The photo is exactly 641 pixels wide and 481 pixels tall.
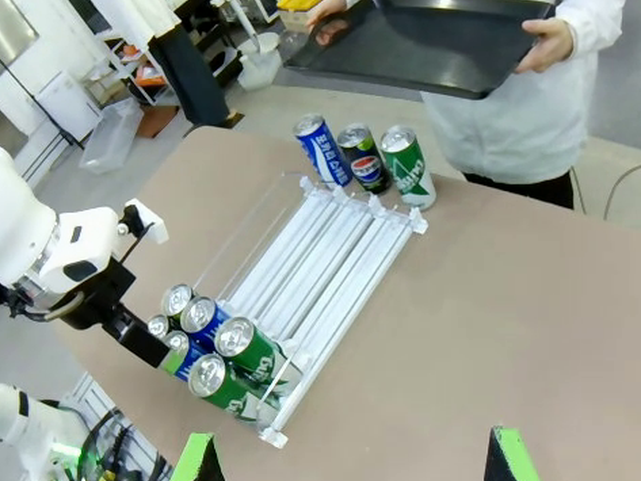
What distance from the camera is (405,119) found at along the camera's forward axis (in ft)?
7.441

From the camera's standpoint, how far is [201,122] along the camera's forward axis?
2.724 m

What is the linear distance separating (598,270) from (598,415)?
190 millimetres

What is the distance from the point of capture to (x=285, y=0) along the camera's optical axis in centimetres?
317.5

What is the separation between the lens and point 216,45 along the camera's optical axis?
3424mm

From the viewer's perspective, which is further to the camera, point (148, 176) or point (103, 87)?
point (103, 87)

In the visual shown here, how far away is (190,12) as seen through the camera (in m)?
3.015

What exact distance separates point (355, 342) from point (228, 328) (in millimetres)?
178

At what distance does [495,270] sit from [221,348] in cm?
36.1

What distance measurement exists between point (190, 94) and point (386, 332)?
229.3 centimetres

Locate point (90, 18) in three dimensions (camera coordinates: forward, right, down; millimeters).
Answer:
(3855, -2111, -2039)

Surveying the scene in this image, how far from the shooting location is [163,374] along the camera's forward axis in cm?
76.1

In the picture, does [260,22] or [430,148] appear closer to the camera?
[430,148]

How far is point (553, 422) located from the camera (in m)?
0.476

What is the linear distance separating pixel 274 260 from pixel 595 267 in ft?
1.572

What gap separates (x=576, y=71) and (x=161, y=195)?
2.843ft

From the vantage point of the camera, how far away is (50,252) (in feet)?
1.329

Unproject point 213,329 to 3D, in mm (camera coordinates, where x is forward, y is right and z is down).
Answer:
(597, -134, 109)

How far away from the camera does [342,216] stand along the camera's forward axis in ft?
2.578

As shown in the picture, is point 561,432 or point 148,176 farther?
point 148,176

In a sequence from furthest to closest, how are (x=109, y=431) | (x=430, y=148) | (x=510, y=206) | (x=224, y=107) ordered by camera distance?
(x=224, y=107) → (x=430, y=148) → (x=109, y=431) → (x=510, y=206)

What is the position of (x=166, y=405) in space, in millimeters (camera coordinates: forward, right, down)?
(722, -247, 254)

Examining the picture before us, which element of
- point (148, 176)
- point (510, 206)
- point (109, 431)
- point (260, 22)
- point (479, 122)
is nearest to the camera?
point (510, 206)
